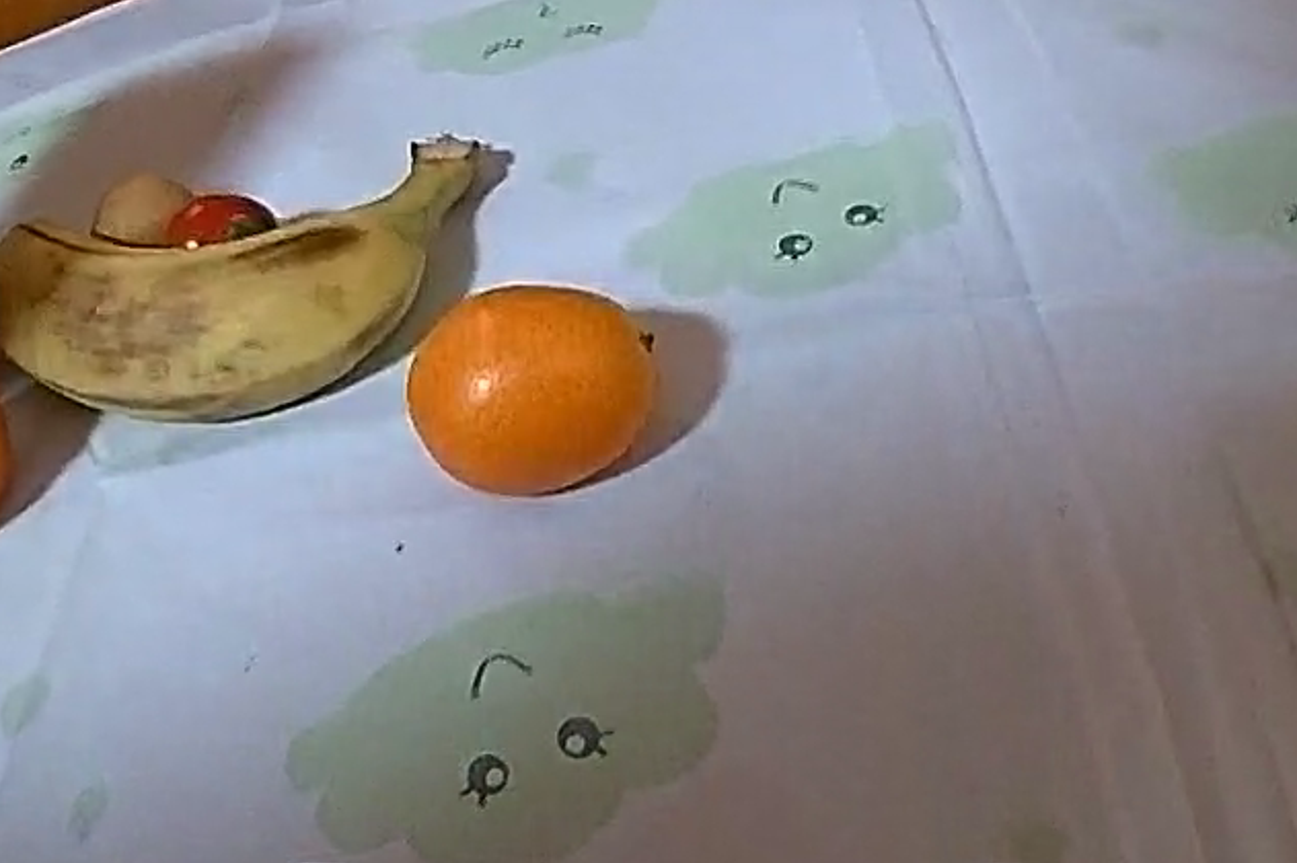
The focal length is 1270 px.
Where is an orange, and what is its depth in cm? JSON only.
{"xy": [535, 387], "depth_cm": 19.4}
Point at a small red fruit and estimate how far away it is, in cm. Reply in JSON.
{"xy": [214, 218], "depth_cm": 25.3}
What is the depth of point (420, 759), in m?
0.184
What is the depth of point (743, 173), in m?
0.256
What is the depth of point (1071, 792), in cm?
15.8
